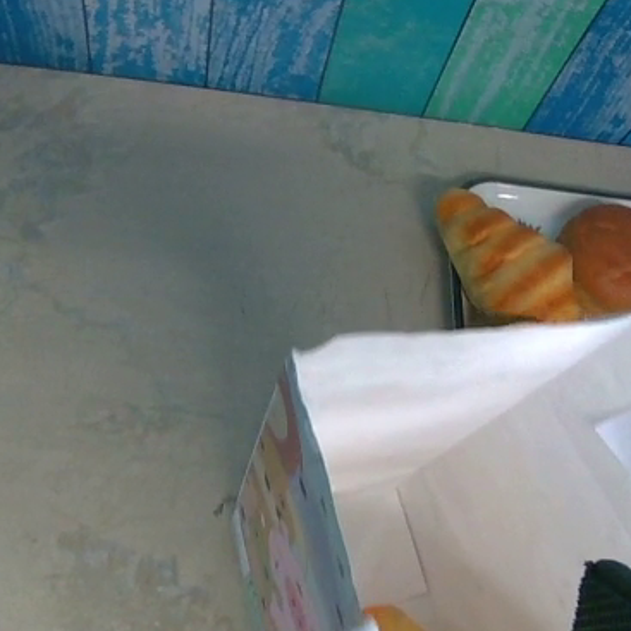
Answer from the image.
Question: the bread at (513, 270) how wide
[mm] Answer in a sentence.
Answer: For the bread at (513, 270), the width is 65 mm.

Question: length the bread at (513, 270) please
[mm] Answer in a sentence.
Answer: Physically, the bread at (513, 270) is about 116 mm in length.

Question: Give the 3D distance separating the round brown bun at (624, 258) and the bread at (513, 270). [mm] Answer in a sentence.
Answer: The direct distance between the round brown bun at (624, 258) and the bread at (513, 270) works out to 93 mm.

